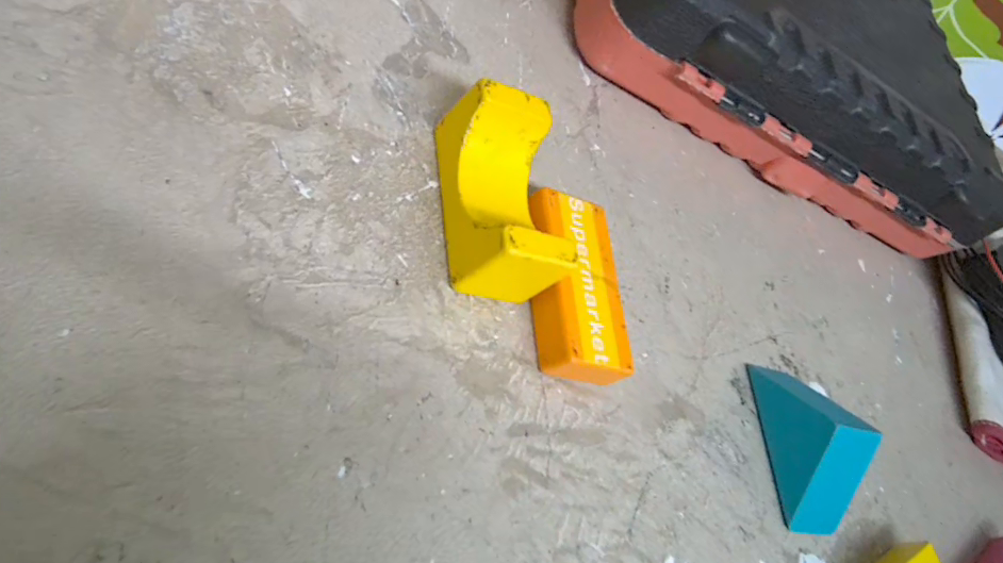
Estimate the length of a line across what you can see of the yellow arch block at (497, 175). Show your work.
Actual size ≈ 6.5 cm
Opposite edges: (480, 81), (520, 302)
Size in pixels = √((520 − 480)² + (302 − 81)²) = 225 px
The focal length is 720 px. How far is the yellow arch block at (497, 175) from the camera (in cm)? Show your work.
Depth = focal length × actual size ÷ size in pixels = 720 × 6.5 ÷ 225 = 20.8 cm
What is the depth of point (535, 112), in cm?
23.3
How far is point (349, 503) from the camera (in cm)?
17.4
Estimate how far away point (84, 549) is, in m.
0.141
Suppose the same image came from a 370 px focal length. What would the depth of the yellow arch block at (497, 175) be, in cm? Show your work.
Depth = focal length × actual size ÷ size in pixels = 370 × 6.5 ÷ 225 = 10.7 cm
